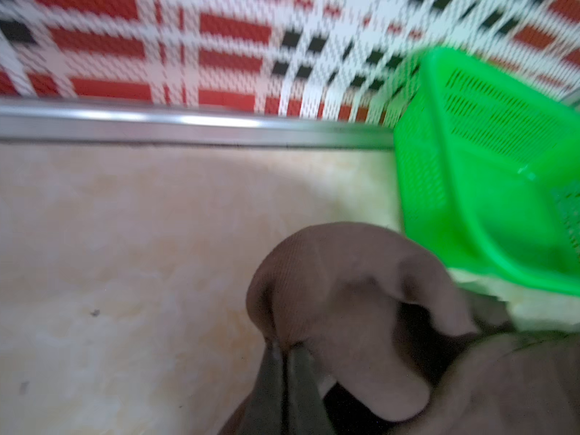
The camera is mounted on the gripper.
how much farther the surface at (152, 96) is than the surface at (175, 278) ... 7.1 centimeters
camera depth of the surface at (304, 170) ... 28.4 centimeters
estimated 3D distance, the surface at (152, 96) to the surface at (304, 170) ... 18.8 centimeters
